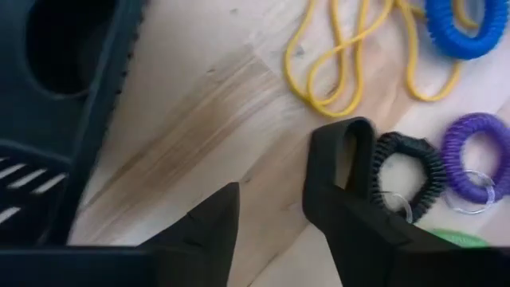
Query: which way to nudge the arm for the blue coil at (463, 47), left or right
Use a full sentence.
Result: Measured against the claw, the blue coil at (463, 47) lies right.
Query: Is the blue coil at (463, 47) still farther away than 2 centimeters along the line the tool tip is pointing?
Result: Yes.
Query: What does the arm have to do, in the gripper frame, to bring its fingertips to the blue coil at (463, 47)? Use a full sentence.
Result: The fingertips will meet the blue coil at (463, 47) after a gripper-frame move of 8.9 centimeters to the right, 5.8 centimeters up and 3.6 centimeters forward.
